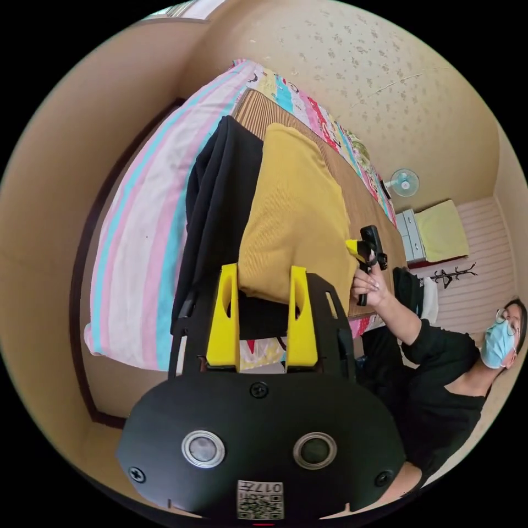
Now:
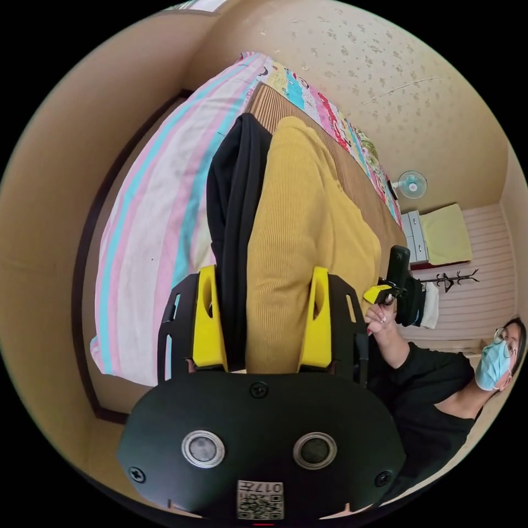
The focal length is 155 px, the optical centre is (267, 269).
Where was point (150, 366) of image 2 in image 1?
[138, 342]
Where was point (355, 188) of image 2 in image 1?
[345, 185]
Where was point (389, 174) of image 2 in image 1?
[381, 173]
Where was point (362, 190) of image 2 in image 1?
[353, 187]
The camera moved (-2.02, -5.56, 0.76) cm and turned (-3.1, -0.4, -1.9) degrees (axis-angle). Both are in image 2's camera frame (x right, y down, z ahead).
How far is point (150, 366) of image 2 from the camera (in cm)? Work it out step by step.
Match in image 1: (138, 342)
Lens distortion: too large to triangulate
Depth ≈ 17.5 cm
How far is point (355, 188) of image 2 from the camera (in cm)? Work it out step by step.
Match in image 1: (345, 185)
Lens distortion: too large to triangulate
Depth ≈ 68.3 cm
